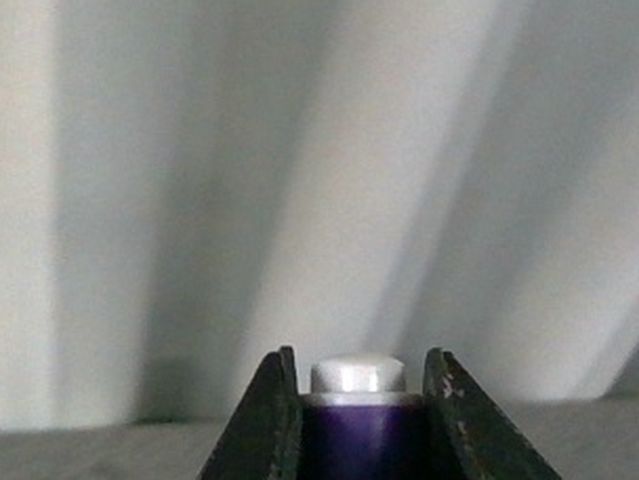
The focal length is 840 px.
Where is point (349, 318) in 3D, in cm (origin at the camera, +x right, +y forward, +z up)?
(1.4, 40.7, -3.8)

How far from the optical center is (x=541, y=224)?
45.6cm

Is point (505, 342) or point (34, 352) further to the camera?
point (505, 342)

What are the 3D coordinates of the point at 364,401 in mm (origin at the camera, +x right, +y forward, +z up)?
(5, 89, -17)

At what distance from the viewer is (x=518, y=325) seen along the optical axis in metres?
0.49

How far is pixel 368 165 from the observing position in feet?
1.15

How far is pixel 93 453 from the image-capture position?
0.40 meters

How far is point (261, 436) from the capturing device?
8.2cm

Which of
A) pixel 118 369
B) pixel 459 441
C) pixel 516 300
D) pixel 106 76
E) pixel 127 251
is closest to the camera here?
pixel 459 441

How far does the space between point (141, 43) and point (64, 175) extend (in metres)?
0.06

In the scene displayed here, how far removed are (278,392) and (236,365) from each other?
0.37 metres

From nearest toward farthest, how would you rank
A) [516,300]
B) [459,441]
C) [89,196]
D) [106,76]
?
[459,441]
[106,76]
[89,196]
[516,300]

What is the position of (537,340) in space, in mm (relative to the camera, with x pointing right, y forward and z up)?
(125, 493, -57)

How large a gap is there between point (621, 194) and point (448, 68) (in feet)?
0.52

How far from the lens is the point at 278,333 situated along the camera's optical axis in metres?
0.42

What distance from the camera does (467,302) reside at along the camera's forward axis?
48.5cm

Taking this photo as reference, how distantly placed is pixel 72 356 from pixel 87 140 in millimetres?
121

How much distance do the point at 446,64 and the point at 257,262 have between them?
0.14m

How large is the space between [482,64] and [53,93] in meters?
0.16

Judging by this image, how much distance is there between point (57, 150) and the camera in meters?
0.30

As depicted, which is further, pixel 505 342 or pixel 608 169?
pixel 505 342

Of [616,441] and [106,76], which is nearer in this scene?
[106,76]

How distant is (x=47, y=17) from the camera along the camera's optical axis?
261 mm
